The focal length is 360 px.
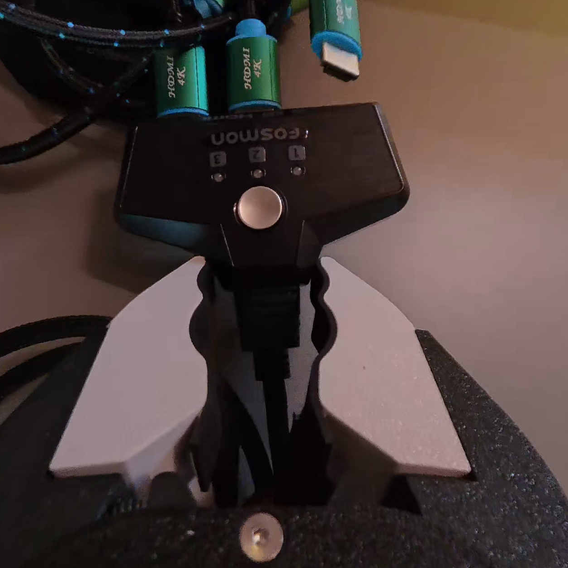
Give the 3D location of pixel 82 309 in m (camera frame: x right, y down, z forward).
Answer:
(-0.084, 0.011, 0.147)

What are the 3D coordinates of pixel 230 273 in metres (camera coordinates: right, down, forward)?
(-0.018, -0.003, 0.120)

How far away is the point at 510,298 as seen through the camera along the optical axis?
176mm

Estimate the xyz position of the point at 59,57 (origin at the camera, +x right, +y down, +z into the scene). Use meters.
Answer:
(-0.090, -0.090, 0.141)

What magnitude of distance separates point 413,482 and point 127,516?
45mm

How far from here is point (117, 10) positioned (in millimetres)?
157

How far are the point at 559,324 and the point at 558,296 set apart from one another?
1.3 cm

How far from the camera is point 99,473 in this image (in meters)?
0.060

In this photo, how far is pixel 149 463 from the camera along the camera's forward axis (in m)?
0.063

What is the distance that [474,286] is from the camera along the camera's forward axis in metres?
0.174

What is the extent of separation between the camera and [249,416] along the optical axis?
0.462 feet

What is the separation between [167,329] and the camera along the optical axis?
9.1 cm

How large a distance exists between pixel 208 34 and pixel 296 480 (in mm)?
165

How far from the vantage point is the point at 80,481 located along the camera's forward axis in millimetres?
58

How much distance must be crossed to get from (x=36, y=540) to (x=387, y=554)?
5.0cm

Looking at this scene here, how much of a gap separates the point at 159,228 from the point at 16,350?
0.231 feet

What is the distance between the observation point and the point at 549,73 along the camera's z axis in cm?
20.7
